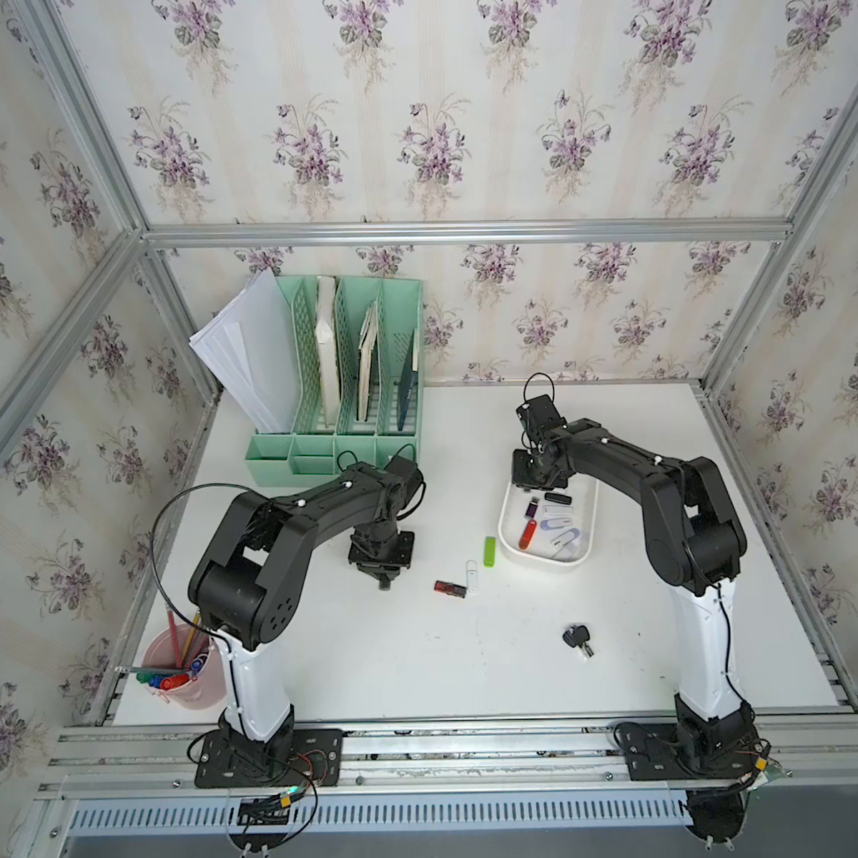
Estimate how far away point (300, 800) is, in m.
0.706
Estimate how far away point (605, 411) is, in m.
1.215
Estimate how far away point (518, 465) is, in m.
0.951
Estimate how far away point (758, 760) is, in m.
0.713
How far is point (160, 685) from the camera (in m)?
0.690
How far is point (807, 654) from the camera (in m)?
0.852
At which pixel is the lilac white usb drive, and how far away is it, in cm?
(573, 535), 97.1 cm
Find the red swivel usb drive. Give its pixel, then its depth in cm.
(455, 590), 90.5 cm
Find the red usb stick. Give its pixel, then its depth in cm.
(525, 540), 96.2 cm
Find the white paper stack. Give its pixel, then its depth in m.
(254, 344), 0.962 m
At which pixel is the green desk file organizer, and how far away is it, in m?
(357, 354), 1.013 m
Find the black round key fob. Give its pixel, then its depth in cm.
(577, 636), 83.0 cm
